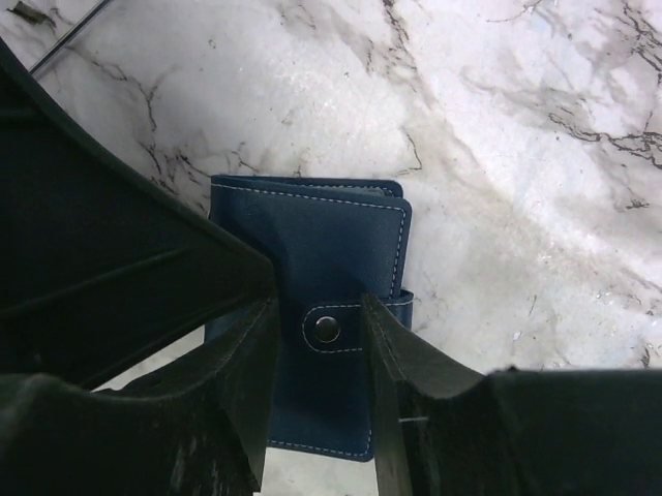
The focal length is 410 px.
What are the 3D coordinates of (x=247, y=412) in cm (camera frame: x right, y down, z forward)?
(-1.9, 3.6, 9.0)

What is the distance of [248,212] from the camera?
0.148 metres

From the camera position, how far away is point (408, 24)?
149 millimetres

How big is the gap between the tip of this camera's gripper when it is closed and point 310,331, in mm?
11

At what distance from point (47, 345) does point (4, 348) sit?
0.010 meters

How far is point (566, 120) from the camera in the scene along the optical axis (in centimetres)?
15.0

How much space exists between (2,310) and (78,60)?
4.73 inches

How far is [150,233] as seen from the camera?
0.110m

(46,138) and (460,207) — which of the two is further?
(460,207)

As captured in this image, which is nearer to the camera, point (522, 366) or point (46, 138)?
point (46, 138)

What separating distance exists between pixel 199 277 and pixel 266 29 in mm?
98

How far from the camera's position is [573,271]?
159 mm

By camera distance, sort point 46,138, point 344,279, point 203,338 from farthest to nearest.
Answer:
point 203,338
point 344,279
point 46,138

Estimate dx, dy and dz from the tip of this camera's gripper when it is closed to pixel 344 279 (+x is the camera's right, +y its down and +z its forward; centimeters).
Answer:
(1.0, -0.9, 0.1)

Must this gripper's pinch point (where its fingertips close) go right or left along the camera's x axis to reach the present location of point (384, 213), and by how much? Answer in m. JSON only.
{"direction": "right", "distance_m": 0.024}

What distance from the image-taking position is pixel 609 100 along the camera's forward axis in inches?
5.83

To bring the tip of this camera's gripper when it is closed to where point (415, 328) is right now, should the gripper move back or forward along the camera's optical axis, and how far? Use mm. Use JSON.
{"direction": "forward", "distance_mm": 19}

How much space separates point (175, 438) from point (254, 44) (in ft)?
0.477

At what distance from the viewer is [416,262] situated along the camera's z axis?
164 millimetres

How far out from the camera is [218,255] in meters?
0.126

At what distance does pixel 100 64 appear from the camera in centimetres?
16.0

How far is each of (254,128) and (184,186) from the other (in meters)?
0.038

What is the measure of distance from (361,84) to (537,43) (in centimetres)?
6.6

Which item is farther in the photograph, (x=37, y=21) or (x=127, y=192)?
(x=37, y=21)

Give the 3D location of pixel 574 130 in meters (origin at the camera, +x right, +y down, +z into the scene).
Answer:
(0.090, -0.045, 0.151)

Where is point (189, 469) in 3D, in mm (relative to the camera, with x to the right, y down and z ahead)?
(-22, 33, 61)

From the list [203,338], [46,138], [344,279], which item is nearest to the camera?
[46,138]
